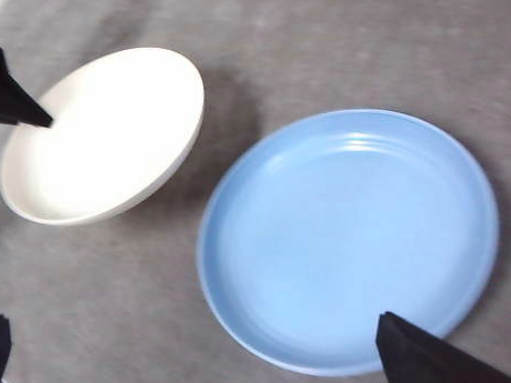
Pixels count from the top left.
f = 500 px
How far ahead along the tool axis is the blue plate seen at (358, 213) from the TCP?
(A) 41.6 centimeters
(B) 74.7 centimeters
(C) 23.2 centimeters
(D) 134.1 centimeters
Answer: C
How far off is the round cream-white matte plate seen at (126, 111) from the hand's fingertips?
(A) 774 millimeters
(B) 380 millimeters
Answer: B
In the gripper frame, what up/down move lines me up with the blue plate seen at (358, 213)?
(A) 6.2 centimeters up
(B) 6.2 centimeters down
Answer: B
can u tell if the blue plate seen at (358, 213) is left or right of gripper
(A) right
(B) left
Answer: A
